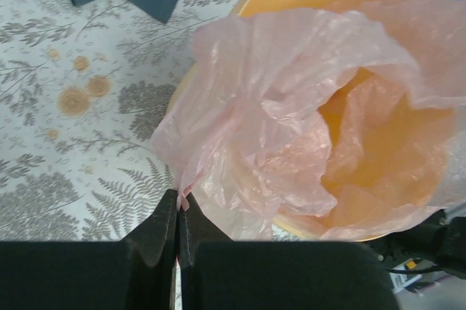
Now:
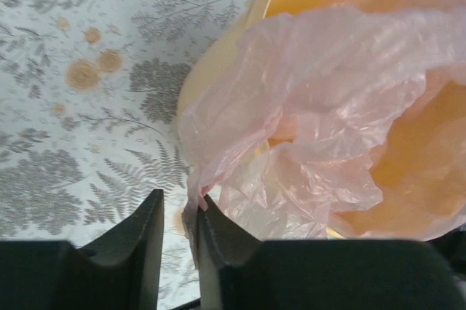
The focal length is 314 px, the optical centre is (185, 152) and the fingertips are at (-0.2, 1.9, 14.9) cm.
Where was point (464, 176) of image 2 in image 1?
[436, 175]
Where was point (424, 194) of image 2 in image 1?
[397, 192]
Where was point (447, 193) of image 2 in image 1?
[420, 191]
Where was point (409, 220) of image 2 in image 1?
[382, 216]
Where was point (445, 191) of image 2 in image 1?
[418, 189]
